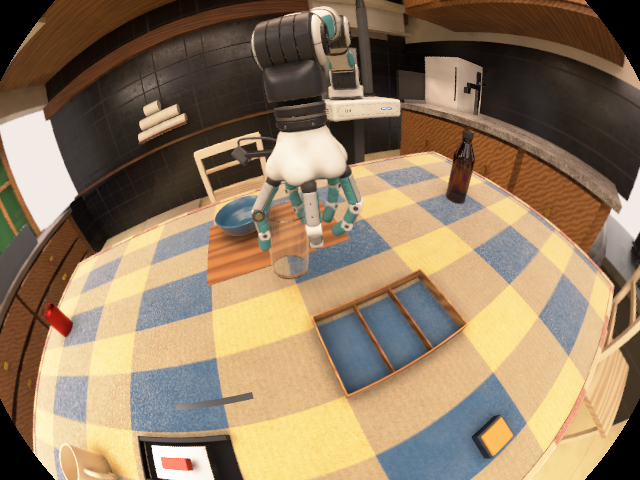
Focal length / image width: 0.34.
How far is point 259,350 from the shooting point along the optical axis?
30.7cm

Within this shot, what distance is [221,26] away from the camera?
4.429 feet

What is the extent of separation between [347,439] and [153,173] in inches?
120.37

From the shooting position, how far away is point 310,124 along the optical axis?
20.3 cm

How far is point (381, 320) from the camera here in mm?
329

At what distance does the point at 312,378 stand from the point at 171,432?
26.2cm

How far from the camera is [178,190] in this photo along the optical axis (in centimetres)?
235.1

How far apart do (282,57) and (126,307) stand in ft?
2.028

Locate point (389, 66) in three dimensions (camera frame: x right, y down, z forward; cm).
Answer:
(99.6, -248.6, 226.9)

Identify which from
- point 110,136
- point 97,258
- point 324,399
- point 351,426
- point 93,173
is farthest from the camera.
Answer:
point 93,173

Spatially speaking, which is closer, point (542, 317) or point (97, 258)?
point (542, 317)

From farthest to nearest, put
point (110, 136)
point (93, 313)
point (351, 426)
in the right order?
point (110, 136) > point (93, 313) > point (351, 426)

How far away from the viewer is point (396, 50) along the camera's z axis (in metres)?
2.118

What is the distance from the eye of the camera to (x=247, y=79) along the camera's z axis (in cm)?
189.3

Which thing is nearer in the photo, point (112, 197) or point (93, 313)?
point (93, 313)

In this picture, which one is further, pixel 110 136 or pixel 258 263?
pixel 110 136

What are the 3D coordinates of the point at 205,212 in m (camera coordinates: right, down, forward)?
(-0.395, -0.095, 0.668)

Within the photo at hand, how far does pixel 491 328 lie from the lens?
0.891 feet

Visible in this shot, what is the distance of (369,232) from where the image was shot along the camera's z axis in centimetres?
50.0

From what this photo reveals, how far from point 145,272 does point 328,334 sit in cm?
53.4

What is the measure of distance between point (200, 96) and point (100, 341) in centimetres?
255.1

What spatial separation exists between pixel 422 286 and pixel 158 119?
8.886 ft

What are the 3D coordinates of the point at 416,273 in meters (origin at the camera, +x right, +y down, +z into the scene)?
(0.180, 0.063, 0.371)
